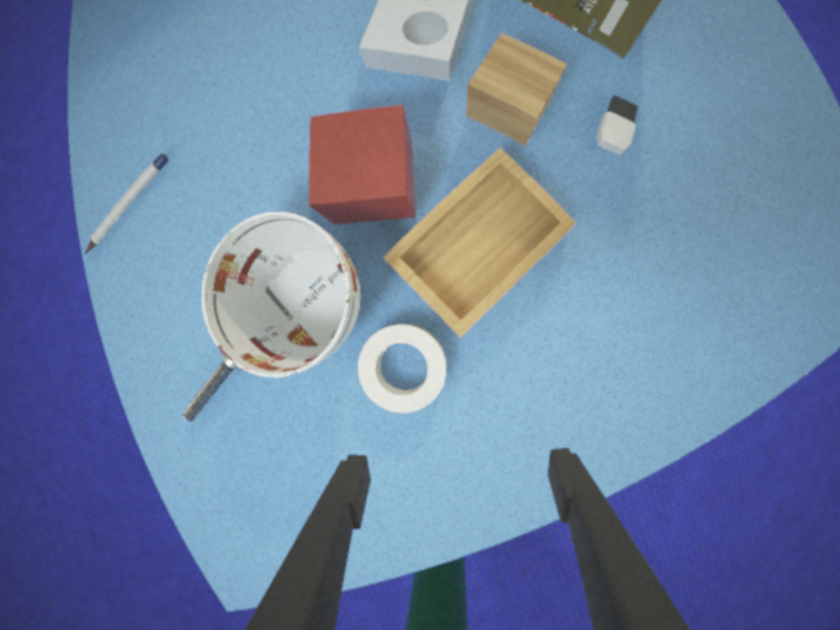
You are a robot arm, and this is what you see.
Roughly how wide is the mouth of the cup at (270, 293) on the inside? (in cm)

8.2

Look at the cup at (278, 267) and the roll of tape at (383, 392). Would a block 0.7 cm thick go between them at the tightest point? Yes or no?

Yes.

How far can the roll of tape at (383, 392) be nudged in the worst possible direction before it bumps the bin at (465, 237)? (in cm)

1.2

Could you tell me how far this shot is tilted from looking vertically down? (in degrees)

4

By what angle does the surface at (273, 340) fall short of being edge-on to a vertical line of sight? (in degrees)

18

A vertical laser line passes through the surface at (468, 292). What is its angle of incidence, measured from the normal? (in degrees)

0

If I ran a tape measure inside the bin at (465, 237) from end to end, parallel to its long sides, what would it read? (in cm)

8.4

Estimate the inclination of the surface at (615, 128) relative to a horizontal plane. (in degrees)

1

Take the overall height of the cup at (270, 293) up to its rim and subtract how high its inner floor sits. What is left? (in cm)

6.1

